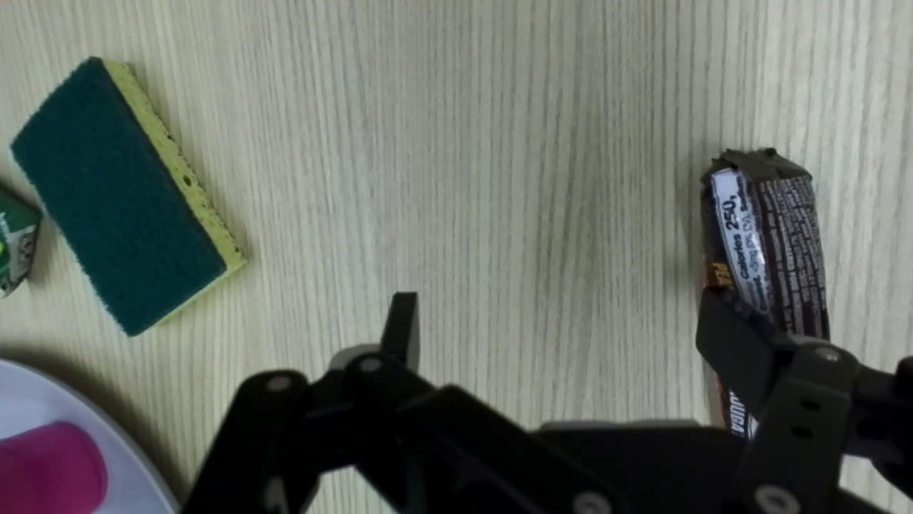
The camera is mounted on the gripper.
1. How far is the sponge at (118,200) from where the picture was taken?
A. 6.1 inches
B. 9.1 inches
B. 9.1 inches
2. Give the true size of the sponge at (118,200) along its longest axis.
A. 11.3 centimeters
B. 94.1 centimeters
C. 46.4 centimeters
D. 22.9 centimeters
A. 11.3 centimeters
